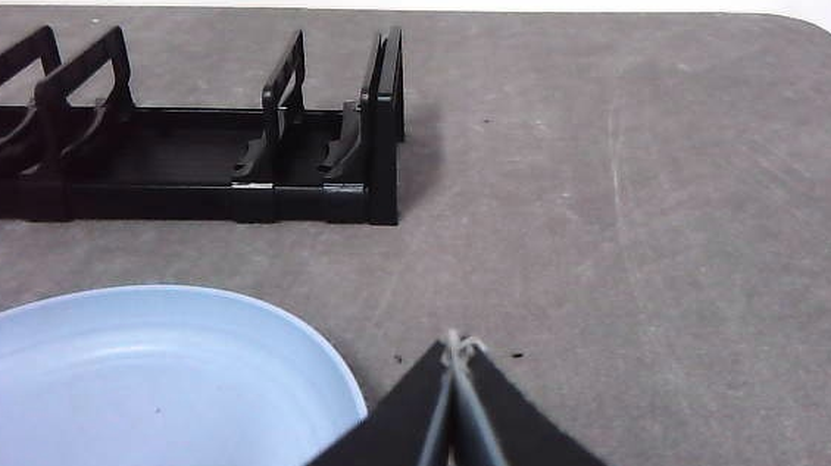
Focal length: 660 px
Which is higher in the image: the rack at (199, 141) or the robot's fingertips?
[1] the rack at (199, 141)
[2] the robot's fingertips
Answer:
1
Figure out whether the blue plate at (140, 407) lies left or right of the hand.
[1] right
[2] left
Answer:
2
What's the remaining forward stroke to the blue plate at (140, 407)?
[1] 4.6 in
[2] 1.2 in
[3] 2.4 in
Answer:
1
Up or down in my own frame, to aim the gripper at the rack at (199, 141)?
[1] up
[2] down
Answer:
2
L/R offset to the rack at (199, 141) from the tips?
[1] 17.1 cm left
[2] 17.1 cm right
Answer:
1
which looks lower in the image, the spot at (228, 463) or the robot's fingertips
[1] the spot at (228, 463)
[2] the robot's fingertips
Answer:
1
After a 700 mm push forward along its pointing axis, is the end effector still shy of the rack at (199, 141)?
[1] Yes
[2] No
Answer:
2
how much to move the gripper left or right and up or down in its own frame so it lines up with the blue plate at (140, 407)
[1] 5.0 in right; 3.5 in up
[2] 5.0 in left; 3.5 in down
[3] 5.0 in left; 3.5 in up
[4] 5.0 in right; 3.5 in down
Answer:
2
